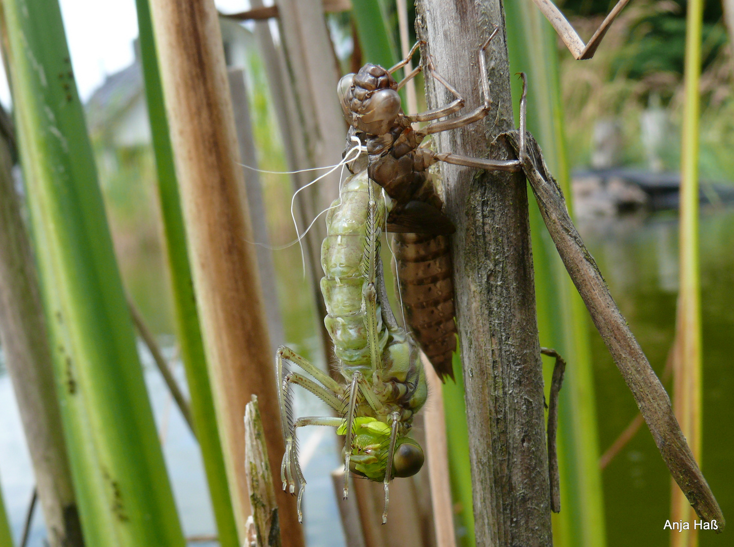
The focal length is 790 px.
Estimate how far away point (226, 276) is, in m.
0.123
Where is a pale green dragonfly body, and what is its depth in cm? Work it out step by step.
Pixel: (358, 352)
Opposite edges: (358, 172), (385, 519)
Span in pixels = √((385 − 358)² + (519 − 172)²) = 348 px
Real span ≈ 4.8 cm
Distance from the camera = focal length × real span ÷ span in pixels = 790 × 4.8 ÷ 348 = 10.9 cm
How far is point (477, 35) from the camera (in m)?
0.099
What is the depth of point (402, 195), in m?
0.110
